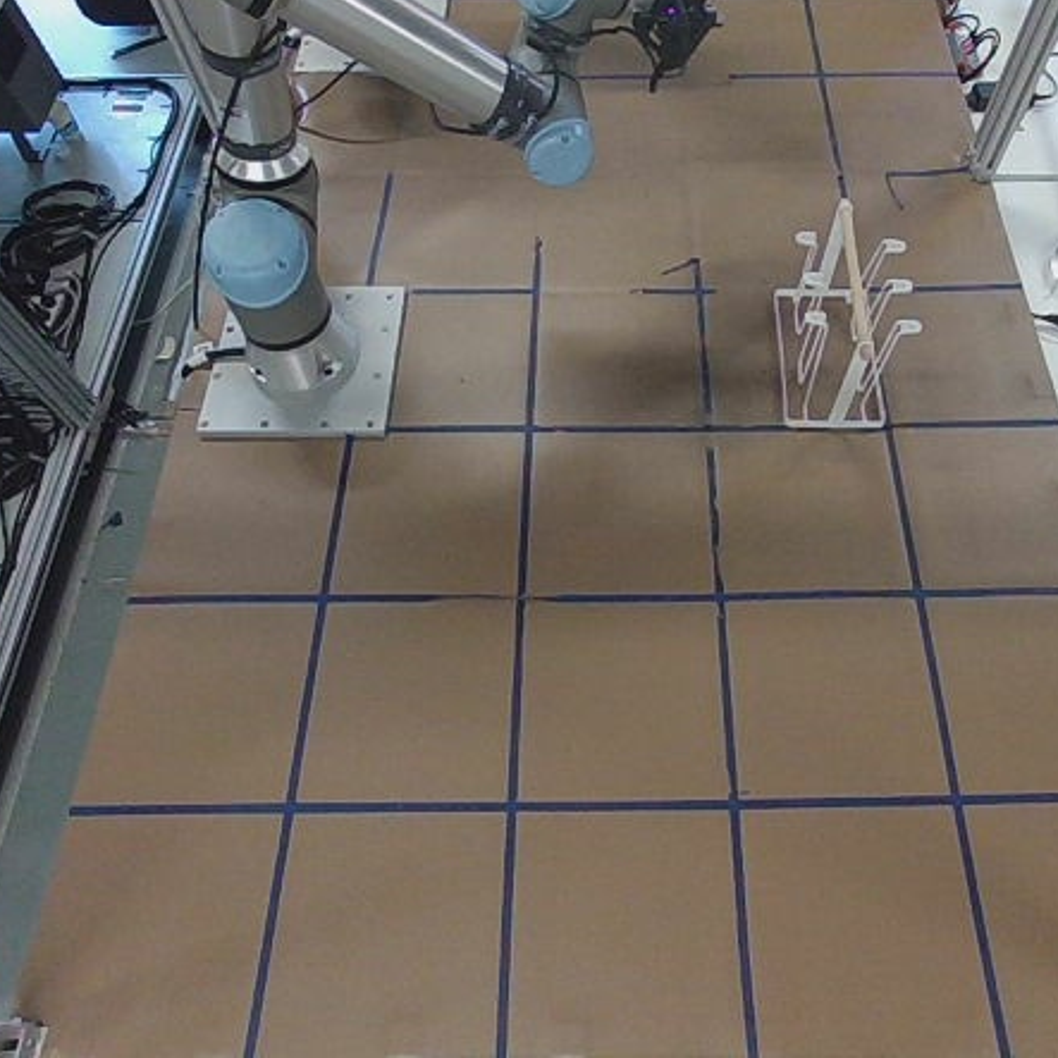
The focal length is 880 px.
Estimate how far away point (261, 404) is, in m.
1.185
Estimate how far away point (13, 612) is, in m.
1.760
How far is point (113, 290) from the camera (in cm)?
216.4
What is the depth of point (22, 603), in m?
1.773
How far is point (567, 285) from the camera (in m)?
1.304
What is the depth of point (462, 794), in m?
0.951
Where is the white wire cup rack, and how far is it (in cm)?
(834, 349), 123.2 cm
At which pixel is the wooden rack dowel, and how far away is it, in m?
(860, 318), 1.047 m
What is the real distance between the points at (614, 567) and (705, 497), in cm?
14.8
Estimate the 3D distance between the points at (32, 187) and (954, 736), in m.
2.553
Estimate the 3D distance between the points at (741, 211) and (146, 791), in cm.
111.4
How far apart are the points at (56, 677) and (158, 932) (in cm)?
119.0
